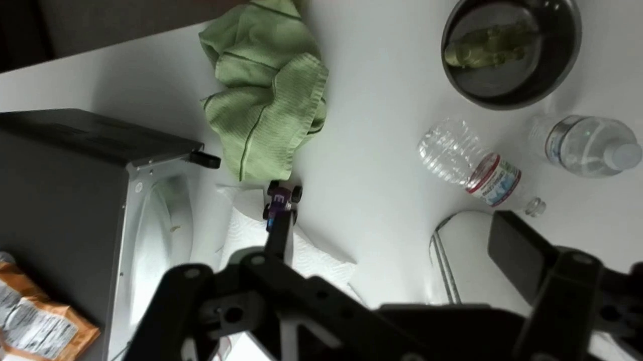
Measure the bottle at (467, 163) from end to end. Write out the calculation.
Actual span: about 18.2 cm
Edges: (429, 130), (520, 209)
Span in the image = sqrt((520 - 429)^2 + (209 - 130)^2) = 121 px
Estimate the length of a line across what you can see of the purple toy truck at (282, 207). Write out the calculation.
Actual span: about 5.1 cm
Edges: (266, 204), (297, 211)
Span in the image = sqrt((297 - 266)^2 + (211 - 204)^2) = 32 px
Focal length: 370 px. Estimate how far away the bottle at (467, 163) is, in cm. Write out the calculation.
Depth = focal length * actual span / span in the image = 370 * 18.2 / 121 = 55.7 cm
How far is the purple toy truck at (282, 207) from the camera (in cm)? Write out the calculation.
Depth = focal length * actual span / span in the image = 370 * 5.1 / 32 = 59.0 cm
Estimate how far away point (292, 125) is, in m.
0.496
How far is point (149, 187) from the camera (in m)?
0.466
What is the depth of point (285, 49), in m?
0.506
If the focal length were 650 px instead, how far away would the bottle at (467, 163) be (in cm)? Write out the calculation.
Depth = focal length * actual span / span in the image = 650 * 18.2 / 121 = 97.8 cm
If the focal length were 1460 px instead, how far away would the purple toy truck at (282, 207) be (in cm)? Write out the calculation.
Depth = focal length * actual span / span in the image = 1460 * 5.1 / 32 = 232.7 cm
